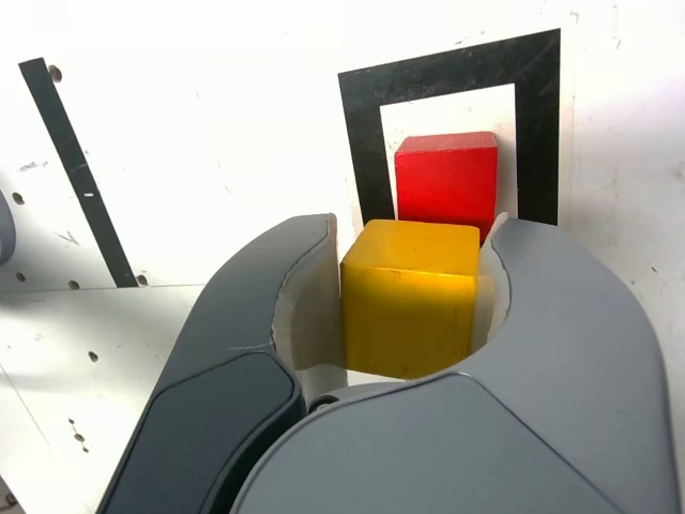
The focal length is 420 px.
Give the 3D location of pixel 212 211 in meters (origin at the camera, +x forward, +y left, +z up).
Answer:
(0.252, 0.076, 0.028)

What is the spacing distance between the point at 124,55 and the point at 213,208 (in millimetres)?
94

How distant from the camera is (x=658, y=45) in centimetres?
16.6

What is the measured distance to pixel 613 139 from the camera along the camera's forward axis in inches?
7.20

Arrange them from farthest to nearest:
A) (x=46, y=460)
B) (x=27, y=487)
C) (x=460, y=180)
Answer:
(x=27, y=487) → (x=46, y=460) → (x=460, y=180)

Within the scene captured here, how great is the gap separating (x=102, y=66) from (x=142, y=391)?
0.807 ft

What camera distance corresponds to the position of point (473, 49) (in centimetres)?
18.2

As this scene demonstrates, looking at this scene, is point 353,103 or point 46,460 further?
point 46,460

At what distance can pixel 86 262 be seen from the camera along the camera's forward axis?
0.977ft

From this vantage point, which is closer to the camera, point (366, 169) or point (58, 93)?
point (366, 169)

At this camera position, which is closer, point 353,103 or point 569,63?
point 569,63

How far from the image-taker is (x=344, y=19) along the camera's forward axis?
0.19 meters

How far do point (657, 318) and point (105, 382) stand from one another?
1.293 feet

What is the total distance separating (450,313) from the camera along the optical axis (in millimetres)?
120

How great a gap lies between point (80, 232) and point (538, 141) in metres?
0.29

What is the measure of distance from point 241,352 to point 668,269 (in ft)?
0.70

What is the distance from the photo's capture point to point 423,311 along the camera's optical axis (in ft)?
0.40

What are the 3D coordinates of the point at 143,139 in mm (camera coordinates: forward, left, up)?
(243, 114, 69)

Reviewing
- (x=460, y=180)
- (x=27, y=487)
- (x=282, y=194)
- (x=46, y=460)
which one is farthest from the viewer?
(x=27, y=487)

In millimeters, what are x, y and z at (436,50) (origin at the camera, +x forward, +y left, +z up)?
(186, -43, 93)

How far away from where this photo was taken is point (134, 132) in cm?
24.3

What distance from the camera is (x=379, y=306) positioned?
126mm
